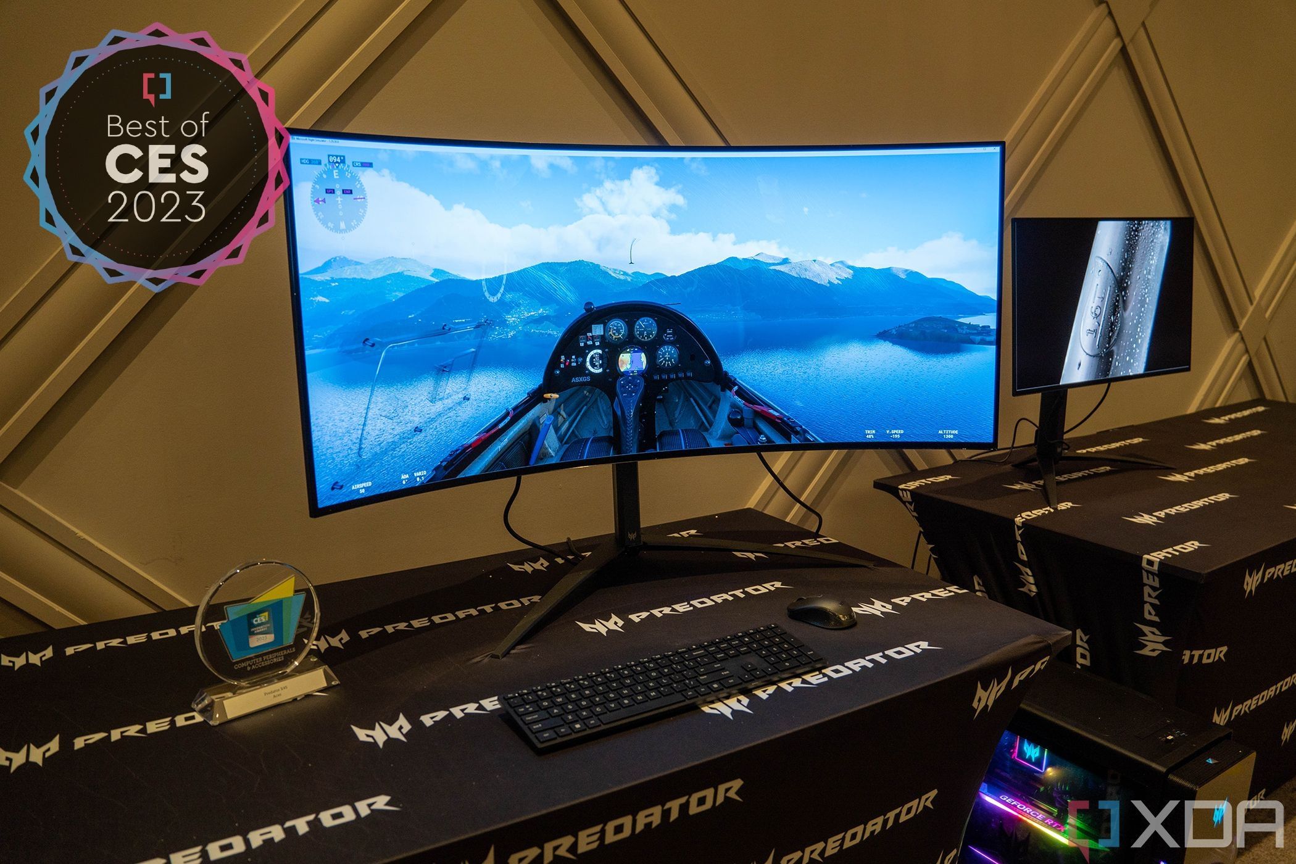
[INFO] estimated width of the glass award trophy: 17 centimeters
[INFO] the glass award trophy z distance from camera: 133 centimeters
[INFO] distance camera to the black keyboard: 131 centimeters
